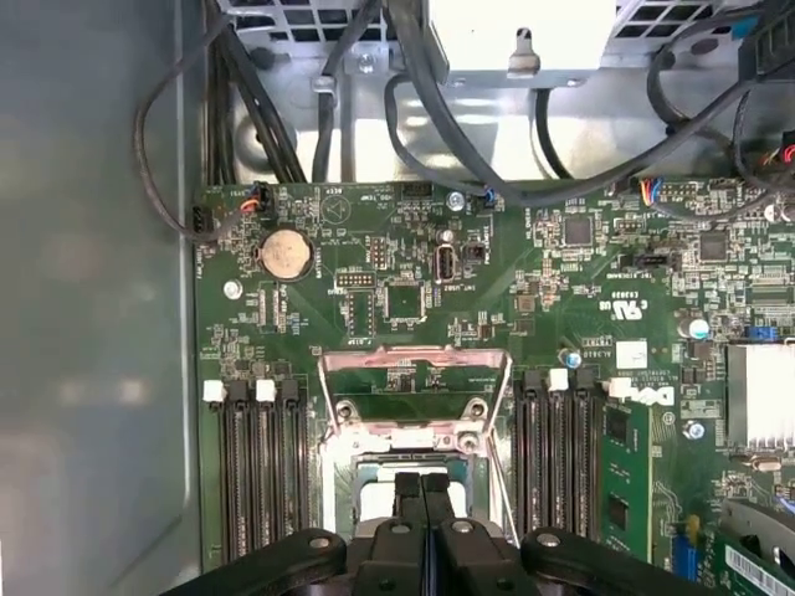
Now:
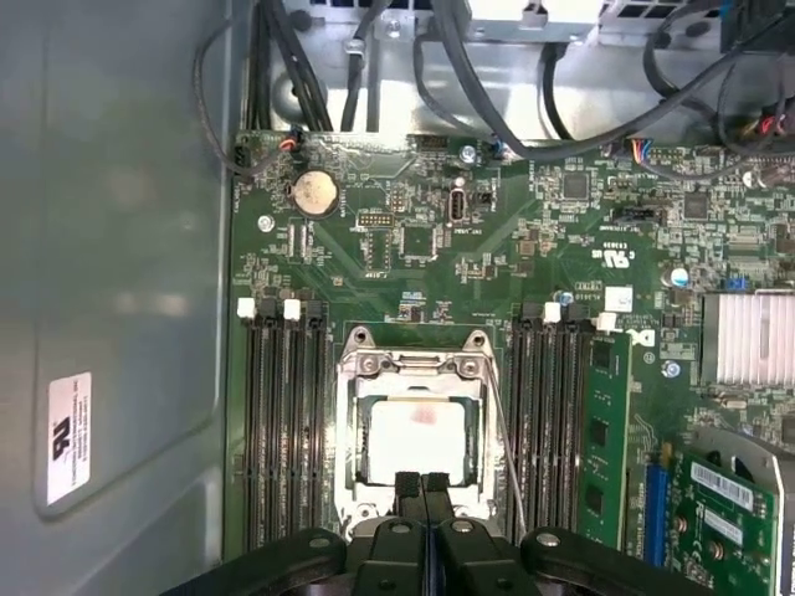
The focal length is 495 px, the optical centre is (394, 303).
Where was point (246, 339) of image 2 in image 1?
[218, 420]
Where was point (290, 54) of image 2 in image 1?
[251, 96]
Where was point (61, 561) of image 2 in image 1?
out of view
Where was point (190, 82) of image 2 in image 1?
[130, 147]
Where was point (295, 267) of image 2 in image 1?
[268, 337]
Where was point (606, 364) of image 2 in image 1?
[623, 436]
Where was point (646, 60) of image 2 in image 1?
[651, 88]
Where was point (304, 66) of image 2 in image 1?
[268, 110]
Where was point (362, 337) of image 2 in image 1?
[347, 411]
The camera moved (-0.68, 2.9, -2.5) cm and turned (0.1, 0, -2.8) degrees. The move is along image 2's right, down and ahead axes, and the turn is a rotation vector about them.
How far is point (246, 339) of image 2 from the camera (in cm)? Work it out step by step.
Match in image 1: (218, 420)
Lens distortion: small
Without the rotation = (218, 420) rotated by (-0.1, 0, 2.8) degrees = (212, 412)
Parallax in y = 412 - 339 = 73 px
Pixels from centre = 412 - 303 = 109 px
Depth = (focal length * move down - pixels from centre * move ahead) / parallax = (495 * 2.9 - 109 * (-2.5)) / 73 = (1435.5 - (-272.5)) / 73 = 1708 / 73 = 23.4 cm
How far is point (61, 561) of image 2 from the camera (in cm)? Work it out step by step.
Match in image 1: out of view, so can't triangulate
Depth ~ 12.2 cm
